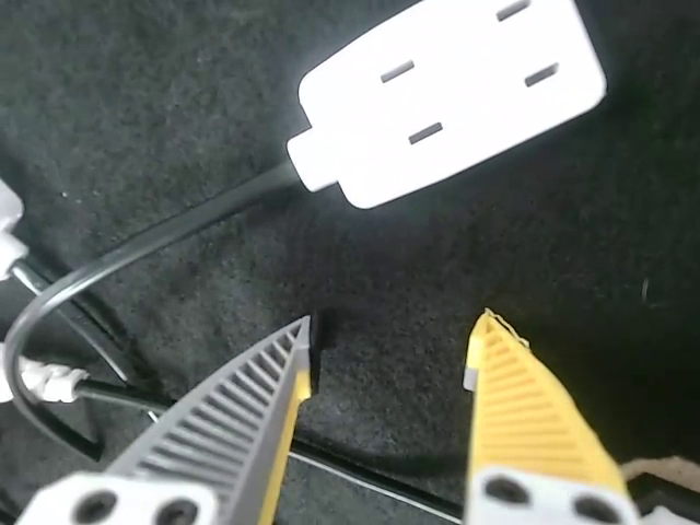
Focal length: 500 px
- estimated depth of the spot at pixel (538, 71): 8.8 centimetres
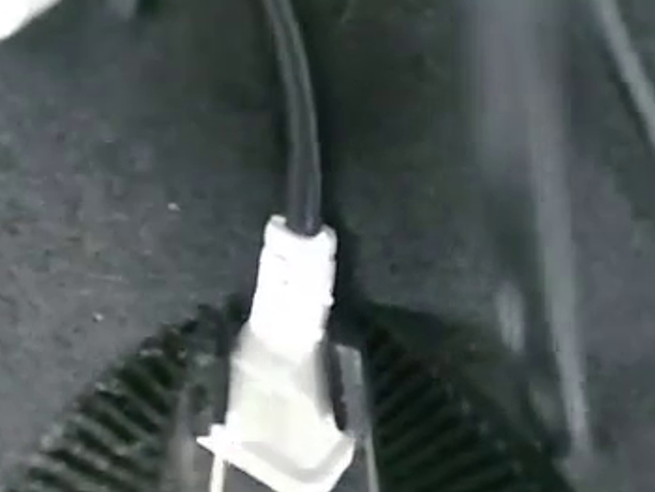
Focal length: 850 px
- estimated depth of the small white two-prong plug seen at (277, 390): 11.9 centimetres
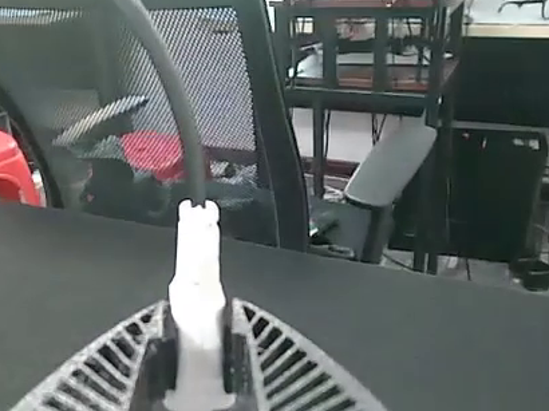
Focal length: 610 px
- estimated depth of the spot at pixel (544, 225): 158.8 centimetres
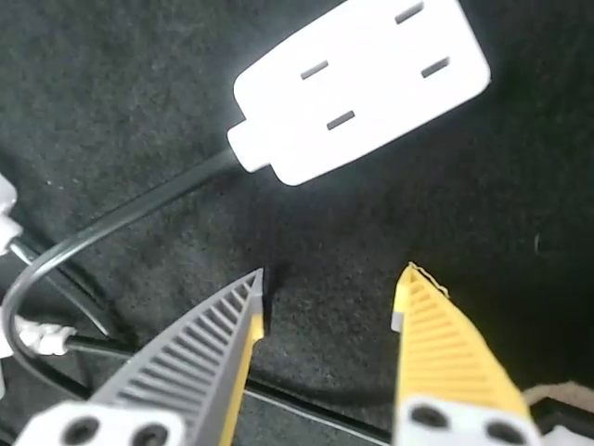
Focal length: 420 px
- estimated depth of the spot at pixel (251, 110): 9.7 centimetres
